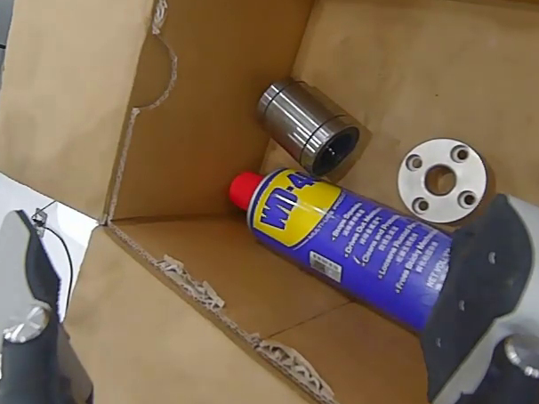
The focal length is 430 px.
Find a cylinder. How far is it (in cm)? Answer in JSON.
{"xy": [309, 132], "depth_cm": 31.2}
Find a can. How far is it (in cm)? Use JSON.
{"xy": [341, 239], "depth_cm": 28.0}
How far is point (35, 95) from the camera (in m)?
0.330
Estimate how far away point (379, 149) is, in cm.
33.1
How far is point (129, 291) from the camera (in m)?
0.275
